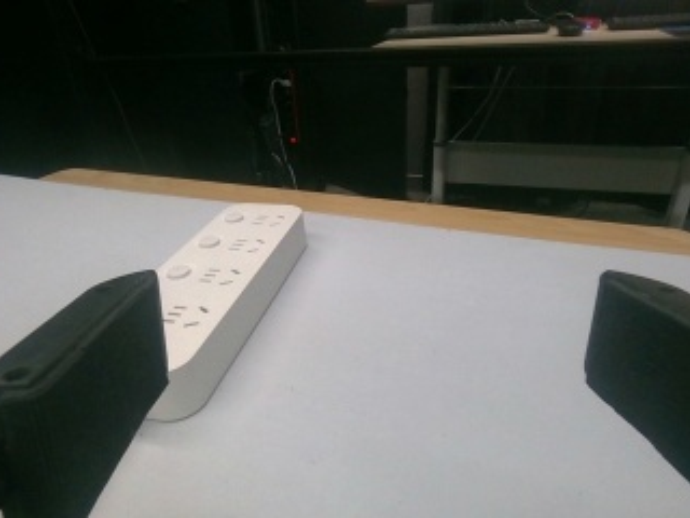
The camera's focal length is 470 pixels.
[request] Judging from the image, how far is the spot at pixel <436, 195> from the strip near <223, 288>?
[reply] ~1653 millimeters
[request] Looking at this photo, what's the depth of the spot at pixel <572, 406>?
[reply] ~229 millimeters
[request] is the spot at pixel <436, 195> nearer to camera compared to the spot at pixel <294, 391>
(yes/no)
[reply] No
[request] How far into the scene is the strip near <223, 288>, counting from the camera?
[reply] ~278 millimeters
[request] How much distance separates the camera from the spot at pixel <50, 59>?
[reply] ~1159 millimeters
